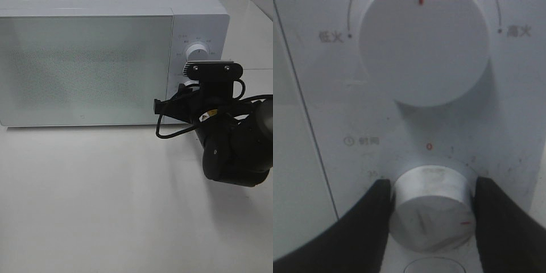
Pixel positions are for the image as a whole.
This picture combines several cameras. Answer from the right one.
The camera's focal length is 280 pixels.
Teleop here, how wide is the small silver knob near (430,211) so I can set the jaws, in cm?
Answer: A gripper closing on the small silver knob near (430,211) needs an opening of about 3.1 centimetres.
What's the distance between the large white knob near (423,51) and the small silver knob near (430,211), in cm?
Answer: Taking depth into account, the large white knob near (423,51) and the small silver knob near (430,211) are 6.2 centimetres apart.
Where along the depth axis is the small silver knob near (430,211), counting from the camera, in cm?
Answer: The depth of the small silver knob near (430,211) is 11.0 centimetres.
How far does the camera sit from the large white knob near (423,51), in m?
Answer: From the viewpoint of this photo, the large white knob near (423,51) is 0.080 metres away.
